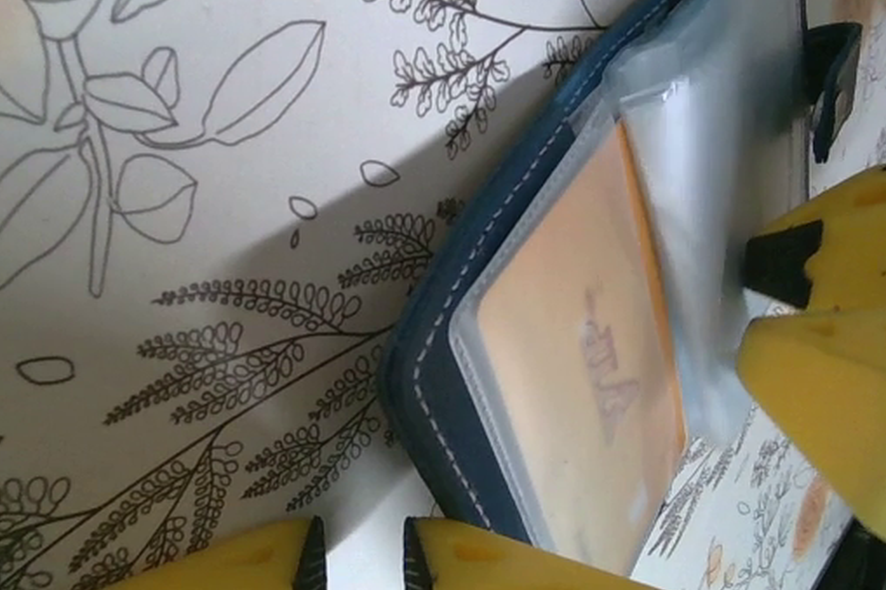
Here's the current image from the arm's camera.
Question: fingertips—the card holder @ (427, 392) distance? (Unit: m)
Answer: Approximately 0.027 meters.

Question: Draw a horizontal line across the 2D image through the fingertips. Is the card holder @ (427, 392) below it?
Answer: No.

